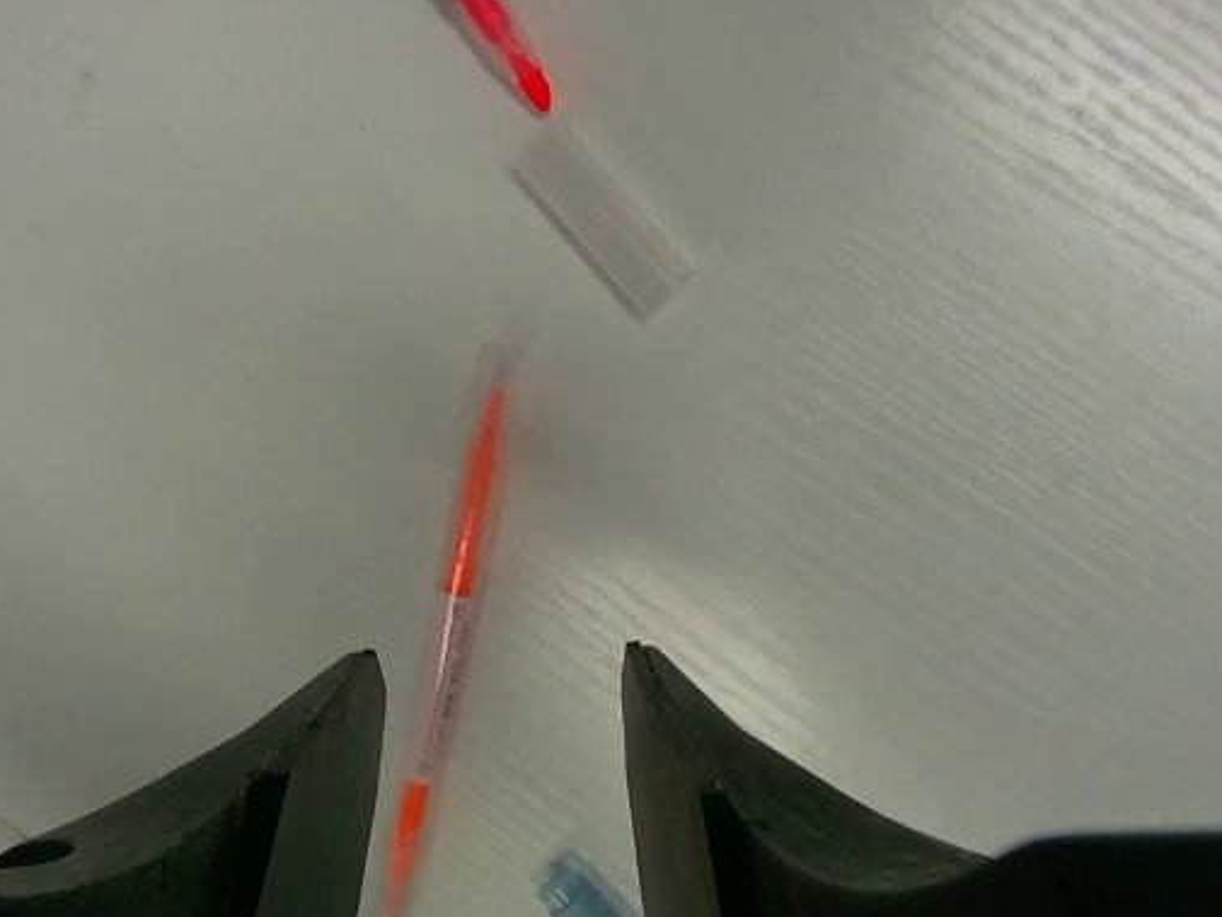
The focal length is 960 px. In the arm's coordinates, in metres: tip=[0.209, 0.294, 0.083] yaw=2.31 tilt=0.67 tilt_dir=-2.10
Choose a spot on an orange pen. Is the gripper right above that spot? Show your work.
Orange pen: pixel (477, 489)
Going straight down, the gripper lands at: (574, 571)
Gap right in the picture ≈ -0.021 m
Gap up in the picture ≈ 0.017 m
Picture right, in the arm's axes = (cos(yaw), sin(yaw)) = (cos(2.31), sin(2.31)) = (-0.674, 0.739)
Picture up, in the arm's axes = (-sin(yaw), cos(yaw)) = (-0.739, -0.674)
Move = gap right × picture right + gap up × picture up = -0.021 × (-0.674, 0.739) + 0.017 × (-0.739, -0.674) = (0.002, -0.027) m
Target = tip + move = (0.209, 0.294) + (0.002, -0.027) = (0.211, 0.267) m
Length of the move = √(0.002² + (-0.027)²) = 0.027 m
Lined up (within 0.02 m)? 0.027 ≥ 0.02, so no
